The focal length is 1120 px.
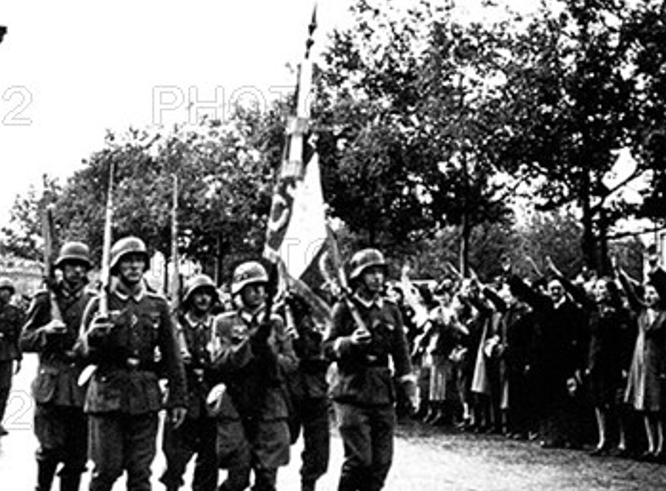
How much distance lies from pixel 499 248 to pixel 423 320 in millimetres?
52207

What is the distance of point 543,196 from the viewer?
23331 mm

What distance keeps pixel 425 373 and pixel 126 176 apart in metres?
36.7

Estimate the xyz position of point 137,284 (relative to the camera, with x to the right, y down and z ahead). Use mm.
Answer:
(-1284, 256, 7414)

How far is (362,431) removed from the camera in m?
7.68

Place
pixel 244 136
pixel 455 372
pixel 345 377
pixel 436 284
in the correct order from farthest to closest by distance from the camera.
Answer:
1. pixel 244 136
2. pixel 436 284
3. pixel 455 372
4. pixel 345 377

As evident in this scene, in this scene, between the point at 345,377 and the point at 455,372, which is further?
the point at 455,372

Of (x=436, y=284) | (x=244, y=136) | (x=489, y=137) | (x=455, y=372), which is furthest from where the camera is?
(x=244, y=136)

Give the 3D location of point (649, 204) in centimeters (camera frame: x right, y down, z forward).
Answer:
(635, -82, 2244)

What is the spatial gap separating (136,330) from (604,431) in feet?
23.6

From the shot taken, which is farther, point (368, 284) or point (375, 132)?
point (375, 132)

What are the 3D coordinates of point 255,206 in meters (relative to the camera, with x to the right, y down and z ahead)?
(-2.28, -1.16, 33.24)

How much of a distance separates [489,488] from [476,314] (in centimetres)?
495

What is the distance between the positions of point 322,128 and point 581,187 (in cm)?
709

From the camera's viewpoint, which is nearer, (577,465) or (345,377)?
(345,377)

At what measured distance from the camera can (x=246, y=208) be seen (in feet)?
111

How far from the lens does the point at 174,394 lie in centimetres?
740

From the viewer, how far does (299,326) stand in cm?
907

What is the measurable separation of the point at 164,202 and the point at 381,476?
36.8 m

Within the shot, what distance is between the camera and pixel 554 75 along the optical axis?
72.1 feet

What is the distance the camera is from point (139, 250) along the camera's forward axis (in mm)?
7471

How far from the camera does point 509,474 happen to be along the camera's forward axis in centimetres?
1112

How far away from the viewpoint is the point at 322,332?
30.1 feet
